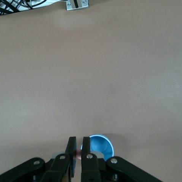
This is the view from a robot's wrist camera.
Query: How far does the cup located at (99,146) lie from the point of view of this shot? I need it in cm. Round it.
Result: Close to 41 cm.
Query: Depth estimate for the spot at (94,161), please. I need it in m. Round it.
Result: Looks like 0.11 m.
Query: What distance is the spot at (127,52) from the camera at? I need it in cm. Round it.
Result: Around 48 cm.
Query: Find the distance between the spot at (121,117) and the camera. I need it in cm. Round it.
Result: Roughly 45 cm from the viewpoint.
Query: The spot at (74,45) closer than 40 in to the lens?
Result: Yes.
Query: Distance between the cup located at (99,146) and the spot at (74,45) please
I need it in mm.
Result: I get 341 mm.
